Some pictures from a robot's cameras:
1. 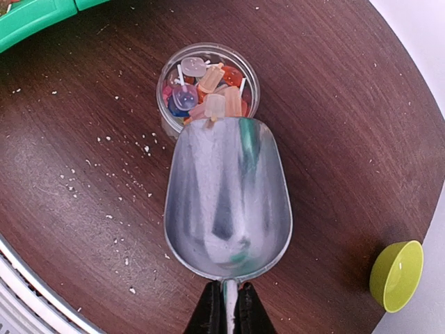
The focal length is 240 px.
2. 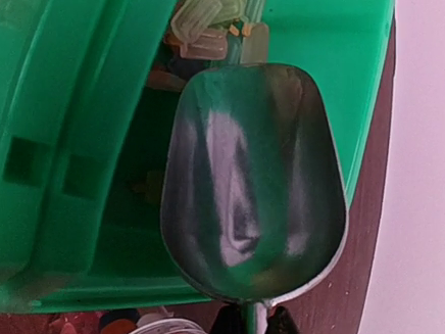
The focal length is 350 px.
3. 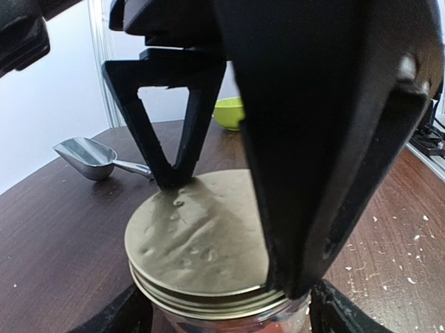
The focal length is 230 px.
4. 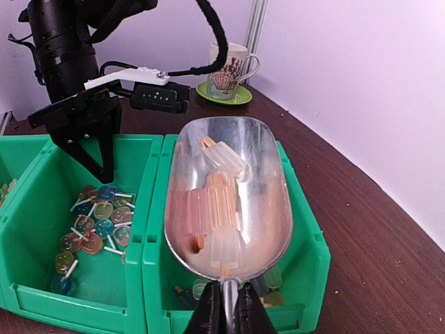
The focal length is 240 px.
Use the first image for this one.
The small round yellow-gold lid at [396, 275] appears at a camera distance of 290 millimetres.
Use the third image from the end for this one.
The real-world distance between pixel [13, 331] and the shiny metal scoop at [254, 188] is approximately 157 millimetres.
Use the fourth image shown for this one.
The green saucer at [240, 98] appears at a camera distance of 621 millimetres.
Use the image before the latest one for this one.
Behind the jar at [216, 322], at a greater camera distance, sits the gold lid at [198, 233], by 20 millimetres.
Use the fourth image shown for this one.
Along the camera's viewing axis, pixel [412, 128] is 387 millimetres out.
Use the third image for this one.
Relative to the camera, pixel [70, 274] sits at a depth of 145 millimetres.
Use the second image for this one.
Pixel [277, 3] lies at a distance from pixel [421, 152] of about 421 millimetres.
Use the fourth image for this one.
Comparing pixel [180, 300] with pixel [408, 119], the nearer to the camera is pixel [180, 300].
